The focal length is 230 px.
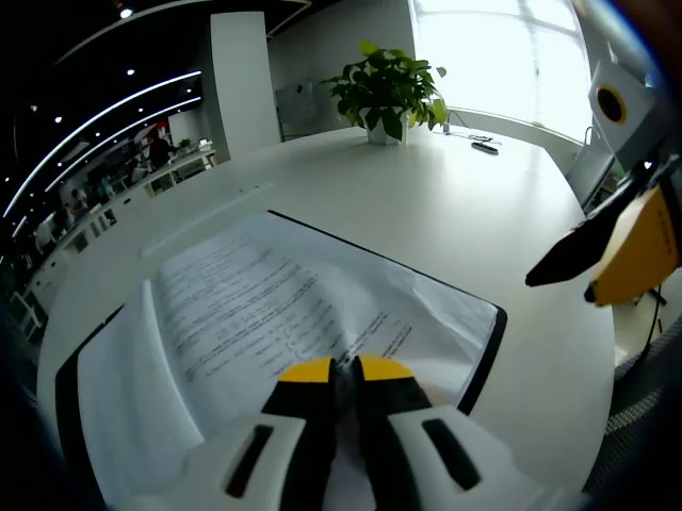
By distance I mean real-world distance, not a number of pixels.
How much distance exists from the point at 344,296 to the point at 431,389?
0.09 m

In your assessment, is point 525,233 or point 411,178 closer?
point 525,233

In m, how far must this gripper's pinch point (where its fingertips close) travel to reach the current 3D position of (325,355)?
0.02

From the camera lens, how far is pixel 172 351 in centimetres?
12.4

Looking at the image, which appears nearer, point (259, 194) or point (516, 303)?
point (516, 303)

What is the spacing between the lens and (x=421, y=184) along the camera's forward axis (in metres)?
0.34

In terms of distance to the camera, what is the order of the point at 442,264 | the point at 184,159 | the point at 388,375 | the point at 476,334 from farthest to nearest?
the point at 184,159 → the point at 442,264 → the point at 476,334 → the point at 388,375

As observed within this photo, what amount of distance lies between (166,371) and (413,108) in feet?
2.58

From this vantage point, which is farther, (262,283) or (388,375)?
(262,283)

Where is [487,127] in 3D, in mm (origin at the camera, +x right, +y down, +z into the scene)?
(1302, -1165, 1478)

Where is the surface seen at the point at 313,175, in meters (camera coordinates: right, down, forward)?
(-0.061, -0.164, 0.434)

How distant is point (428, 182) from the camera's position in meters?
0.35

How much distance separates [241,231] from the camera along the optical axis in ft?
0.86

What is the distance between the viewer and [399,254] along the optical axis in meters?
0.20

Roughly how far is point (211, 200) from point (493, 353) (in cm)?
52.3

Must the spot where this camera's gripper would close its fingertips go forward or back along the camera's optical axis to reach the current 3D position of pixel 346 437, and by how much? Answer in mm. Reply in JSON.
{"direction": "back", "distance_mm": 32}

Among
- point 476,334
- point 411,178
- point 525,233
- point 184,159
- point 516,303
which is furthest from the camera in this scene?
point 184,159

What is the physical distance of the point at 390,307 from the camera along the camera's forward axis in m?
0.15

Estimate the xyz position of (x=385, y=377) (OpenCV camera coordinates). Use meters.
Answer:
(0.017, 0.051, 0.084)

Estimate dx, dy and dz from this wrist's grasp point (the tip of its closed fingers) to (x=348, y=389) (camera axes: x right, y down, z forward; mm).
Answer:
(-1, 14, -10)

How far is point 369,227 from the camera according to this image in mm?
250

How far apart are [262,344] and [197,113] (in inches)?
276.35

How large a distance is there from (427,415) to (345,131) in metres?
1.20

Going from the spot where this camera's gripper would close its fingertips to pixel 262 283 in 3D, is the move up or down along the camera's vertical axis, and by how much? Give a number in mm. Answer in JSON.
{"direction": "up", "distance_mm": 35}

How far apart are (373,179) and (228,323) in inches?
12.81

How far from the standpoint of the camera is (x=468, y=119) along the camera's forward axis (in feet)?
5.12

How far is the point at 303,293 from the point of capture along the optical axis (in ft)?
0.55
